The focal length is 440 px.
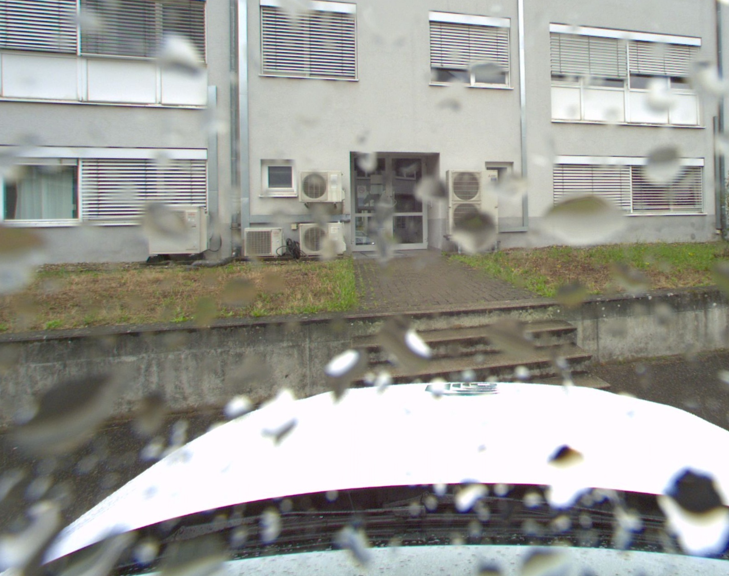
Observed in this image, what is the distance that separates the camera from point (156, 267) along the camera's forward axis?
8395 mm

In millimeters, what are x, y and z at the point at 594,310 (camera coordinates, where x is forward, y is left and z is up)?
(4053, -2261, -246)

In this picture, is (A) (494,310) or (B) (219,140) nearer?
(A) (494,310)

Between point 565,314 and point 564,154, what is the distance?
6.61 m

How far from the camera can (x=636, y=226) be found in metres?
9.51

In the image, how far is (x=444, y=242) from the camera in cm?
940

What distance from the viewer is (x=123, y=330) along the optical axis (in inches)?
160

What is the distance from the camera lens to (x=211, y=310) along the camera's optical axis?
4.43 m

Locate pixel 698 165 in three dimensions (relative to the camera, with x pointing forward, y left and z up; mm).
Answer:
(9453, -8482, 2970)

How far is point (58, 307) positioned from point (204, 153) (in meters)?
4.91

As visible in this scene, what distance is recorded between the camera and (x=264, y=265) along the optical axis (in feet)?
27.6

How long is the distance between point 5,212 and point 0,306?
16.9 ft

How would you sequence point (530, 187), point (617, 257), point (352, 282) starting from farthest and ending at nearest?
point (530, 187)
point (617, 257)
point (352, 282)

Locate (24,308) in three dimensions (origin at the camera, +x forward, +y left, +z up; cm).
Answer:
(510, 317, -13)

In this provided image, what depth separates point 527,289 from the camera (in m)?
4.71

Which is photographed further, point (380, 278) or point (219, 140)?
point (219, 140)

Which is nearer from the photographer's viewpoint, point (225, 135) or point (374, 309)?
point (374, 309)

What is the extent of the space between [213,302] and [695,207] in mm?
11154

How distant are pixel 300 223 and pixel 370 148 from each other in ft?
6.79

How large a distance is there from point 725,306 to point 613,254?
295 cm

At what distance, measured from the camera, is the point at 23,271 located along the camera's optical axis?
8525mm

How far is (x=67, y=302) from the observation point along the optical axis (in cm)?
521

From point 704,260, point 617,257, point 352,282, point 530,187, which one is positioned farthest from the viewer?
point 530,187
